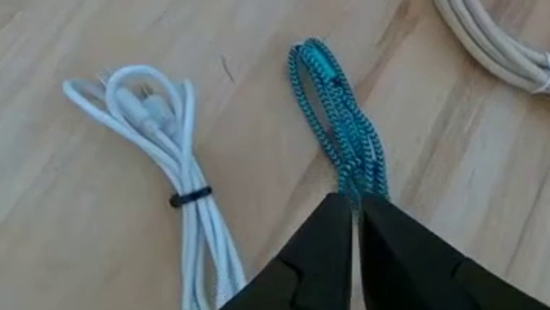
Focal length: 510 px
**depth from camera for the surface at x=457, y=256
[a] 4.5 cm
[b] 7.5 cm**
b

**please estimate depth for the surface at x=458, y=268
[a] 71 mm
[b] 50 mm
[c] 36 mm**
a

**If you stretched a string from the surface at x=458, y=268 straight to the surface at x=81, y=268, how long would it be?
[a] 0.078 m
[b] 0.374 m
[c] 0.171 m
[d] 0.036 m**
c

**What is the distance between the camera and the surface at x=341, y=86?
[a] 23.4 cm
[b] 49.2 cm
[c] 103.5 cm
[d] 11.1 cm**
a

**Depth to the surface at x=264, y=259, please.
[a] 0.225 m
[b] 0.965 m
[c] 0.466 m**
a

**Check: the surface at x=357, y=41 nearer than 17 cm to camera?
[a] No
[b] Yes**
a

